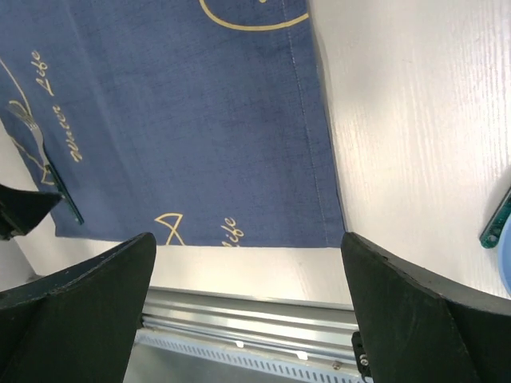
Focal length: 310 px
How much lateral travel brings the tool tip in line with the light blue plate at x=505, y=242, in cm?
Right by 20.3 cm.

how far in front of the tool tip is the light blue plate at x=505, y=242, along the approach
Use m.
Roughly 0.048 m.

